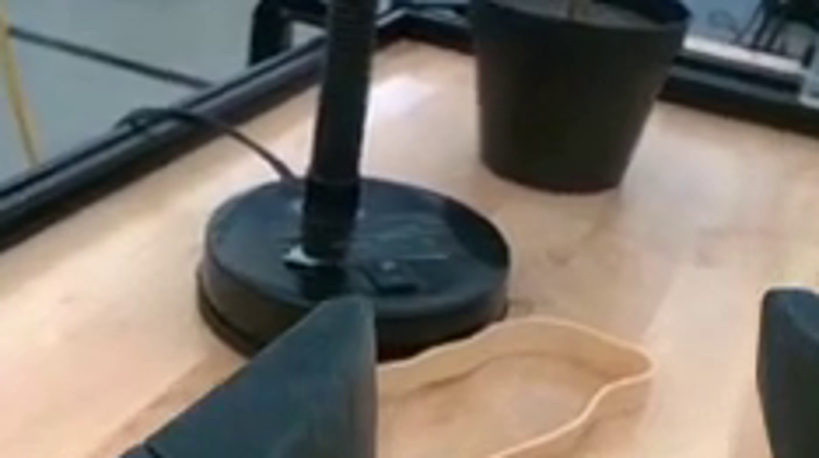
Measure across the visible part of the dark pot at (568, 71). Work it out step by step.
Physical size ≈ 9.2 cm
Edge pixels: (478, 69), (654, 94)
Size in the image = √((654 - 478)² + (94 - 69)²) = 178 px
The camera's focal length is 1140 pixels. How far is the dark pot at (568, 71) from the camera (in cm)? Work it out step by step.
Depth = focal length × physical size / size in the image = 1140 × 9.2 / 178 = 58.9 cm
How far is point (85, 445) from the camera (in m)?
0.364
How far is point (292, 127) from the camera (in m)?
0.622
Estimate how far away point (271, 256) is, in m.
0.437
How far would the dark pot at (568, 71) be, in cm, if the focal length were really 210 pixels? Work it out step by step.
Depth = focal length × physical size / size in the image = 210 × 9.2 / 178 = 10.9 cm
